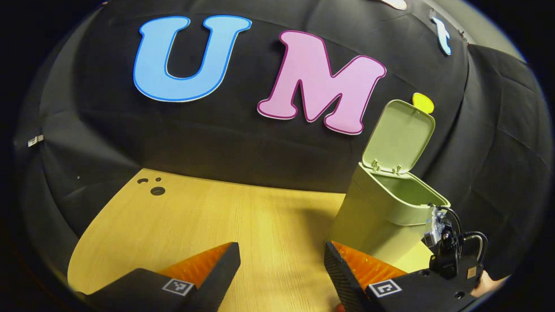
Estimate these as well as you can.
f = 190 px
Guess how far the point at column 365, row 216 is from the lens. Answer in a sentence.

The distance between the lens and the point at column 365, row 216 is 32.6 centimeters.

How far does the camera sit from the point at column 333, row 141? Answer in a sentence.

The point at column 333, row 141 appears at a camera distance of 59.2 centimeters.

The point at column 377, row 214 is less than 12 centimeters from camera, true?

nope

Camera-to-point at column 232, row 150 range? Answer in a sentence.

The point at column 232, row 150 lies at roughly 57.5 centimeters from the camera.

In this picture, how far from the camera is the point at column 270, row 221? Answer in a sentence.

From the viewpoint of this photo, the point at column 270, row 221 is 52.5 centimeters away.

